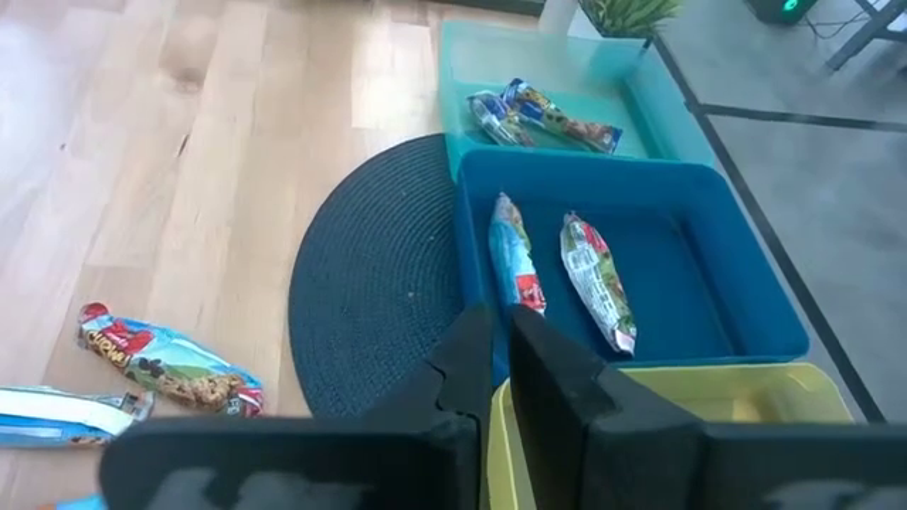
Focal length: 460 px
how far forward must the claw go to be level with the blue plastic tray @ (713, 310)
[cm]
29.1 centimetres.

For the blue plastic tray @ (713, 310), what's the left/right correction for the gripper in cm?
Right: 23.8 centimetres.

